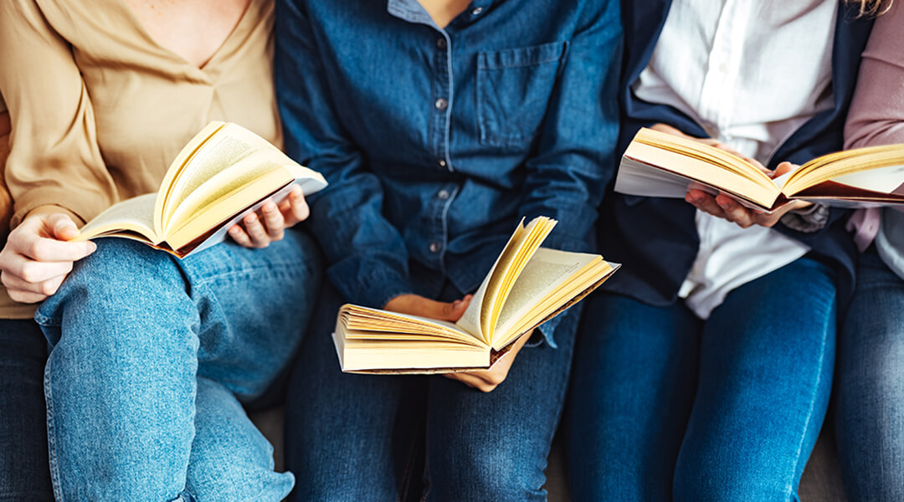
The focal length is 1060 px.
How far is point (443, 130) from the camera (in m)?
1.186
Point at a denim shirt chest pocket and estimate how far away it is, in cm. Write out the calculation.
Position in the image: (516, 91)
Endpoints: (487, 145), (545, 43)
Size in the image = sqrt((545 - 487)^2 + (145 - 43)^2) = 117 px
Real size: about 12.8 cm
Distance = focal length * real size / size in the image = 1060 * 12.8 / 117 = 116.0 cm
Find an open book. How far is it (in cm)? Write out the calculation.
Position in the image: (482, 322)
Endpoints: (343, 366), (618, 265)
Size in the image = sqrt((618 - 343)^2 + (366 - 265)^2) = 293 px
Real size: about 26.4 cm
Distance = focal length * real size / size in the image = 1060 * 26.4 / 293 = 95.5 cm
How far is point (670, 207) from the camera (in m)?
1.176
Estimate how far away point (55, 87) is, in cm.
115.4
